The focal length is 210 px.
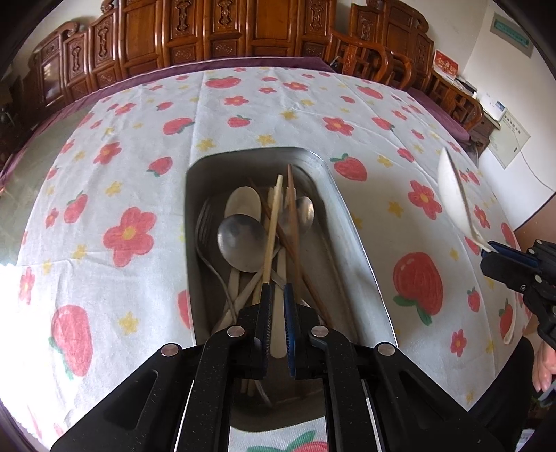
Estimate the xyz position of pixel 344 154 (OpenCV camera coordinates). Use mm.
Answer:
(95, -116, 277)

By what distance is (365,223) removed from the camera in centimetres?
22.3

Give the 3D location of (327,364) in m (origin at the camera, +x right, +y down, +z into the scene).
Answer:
(0.017, 0.043, 0.061)

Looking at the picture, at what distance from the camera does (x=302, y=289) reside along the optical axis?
177 mm

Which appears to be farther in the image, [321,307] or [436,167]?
[436,167]

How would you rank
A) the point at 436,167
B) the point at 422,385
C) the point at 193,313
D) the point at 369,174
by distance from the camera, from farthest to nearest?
1. the point at 436,167
2. the point at 369,174
3. the point at 193,313
4. the point at 422,385

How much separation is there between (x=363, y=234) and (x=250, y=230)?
123mm

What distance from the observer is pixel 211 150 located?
254mm

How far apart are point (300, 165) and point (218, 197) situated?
0.281 ft

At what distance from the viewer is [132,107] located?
314mm

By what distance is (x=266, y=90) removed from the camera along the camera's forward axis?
35.8 centimetres

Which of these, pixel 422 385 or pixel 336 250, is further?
pixel 336 250

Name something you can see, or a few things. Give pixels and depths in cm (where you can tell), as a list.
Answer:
- brown chopstick (294,216): 18.6 cm
- spoon (452,188)
- steel tray (351,226): 15.4 cm

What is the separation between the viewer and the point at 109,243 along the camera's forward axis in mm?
178

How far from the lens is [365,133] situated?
316 mm

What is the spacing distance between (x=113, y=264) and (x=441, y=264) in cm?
37.4

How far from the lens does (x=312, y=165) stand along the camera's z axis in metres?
0.19

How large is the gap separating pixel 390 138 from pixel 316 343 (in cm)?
38.7
